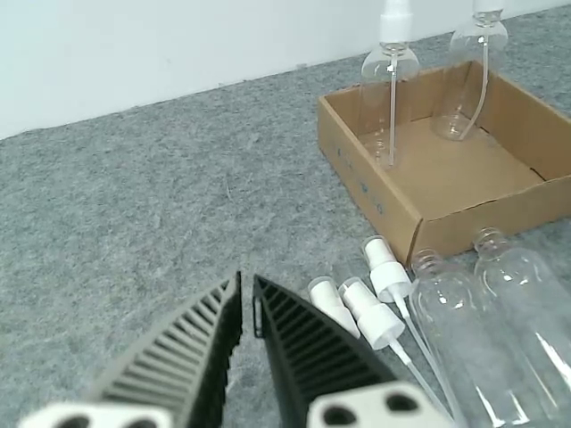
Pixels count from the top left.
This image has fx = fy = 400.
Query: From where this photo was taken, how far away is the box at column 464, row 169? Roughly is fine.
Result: 38 centimetres
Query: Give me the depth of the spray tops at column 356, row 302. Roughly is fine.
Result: 27 centimetres
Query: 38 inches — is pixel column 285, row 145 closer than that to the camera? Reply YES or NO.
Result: YES
